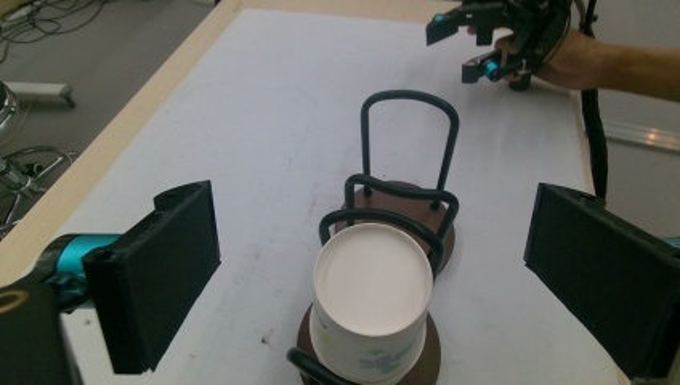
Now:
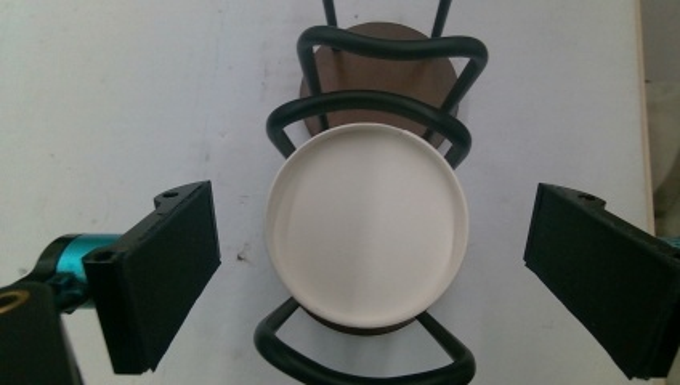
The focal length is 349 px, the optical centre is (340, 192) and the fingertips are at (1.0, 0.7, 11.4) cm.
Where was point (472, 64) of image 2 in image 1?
[450, 208]
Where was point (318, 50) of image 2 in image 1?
[356, 191]
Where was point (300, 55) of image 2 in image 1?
[346, 188]
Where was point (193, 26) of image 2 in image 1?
[268, 165]
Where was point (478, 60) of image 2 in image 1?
[453, 205]
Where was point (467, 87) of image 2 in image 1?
[450, 223]
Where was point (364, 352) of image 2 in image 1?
out of view
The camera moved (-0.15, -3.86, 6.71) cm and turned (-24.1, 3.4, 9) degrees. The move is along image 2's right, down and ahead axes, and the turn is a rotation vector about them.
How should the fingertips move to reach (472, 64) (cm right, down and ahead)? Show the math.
Same point in image 1: (450, 208)
Lens distortion: small
Without the rotation = (450, 208) rotated by (24.1, -3.4, -9) degrees = (425, 39)
Shift in x = 425 - 472 = -47 px
Pixels from centre = 425 - 340 = 85 px
Depth = (focal length × move right - pixels from centre × move ahead) / shift = (349 × (-0.15) - 85 × 6.71) / (-47) = (-52.35 - 570.35) / (-47) = -622.7 / (-47) = 13.2 cm
Right of the camera = (x - centre x) × depth / focal length = (472 - 340) × 13.2 / 349 = 5.0 cm
Down from the camera = (y - centre y) × depth / focal length = (64 - 192) × 13.2 / 349 = -4.8 cm
From the fingertips = (right, down, depth) - fingertips = (5.0, -4.8, 13.2) - (1.0, 0.7, 11.4) = (4.0, -5.5, 1.8) cm
If I closed now, would that point be between the fingertips? no
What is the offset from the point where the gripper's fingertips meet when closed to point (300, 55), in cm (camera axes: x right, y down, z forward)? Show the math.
Same point in image 1: (346, 188)
Lens distortion: small
Without the rotation = (346, 188) rotated by (24.1, -3.4, -9) degrees = (311, 32)
Shift in y = 32 - 55 = -23 px
Pixels from centre = 32 - 192 = -160 px
Depth = (focal length × move down - pixels from centre × move ahead) / shift = (349 × (-3.86) - (-160) × 6.71) / (-23) = (-1347.14 - (-1073.6)) / (-23) = -273.54 / (-23) = 11.9 cm
Right of the camera = (x - centre x) × depth / focal length = (300 - 340) × 11.9 / 349 = -1.4 cm
Down from the camera = (y - centre y) × depth / focal length = (55 - 192) × 11.9 / 349 = -4.7 cm
From the fingertips = (right, down, depth) - fingertips = (-1.4, -4.7, 11.9) - (1.0, 0.7, 11.4) = (-2.4, -5.4, 0.5) cm
If I closed now, would that point be between the fingertips? no
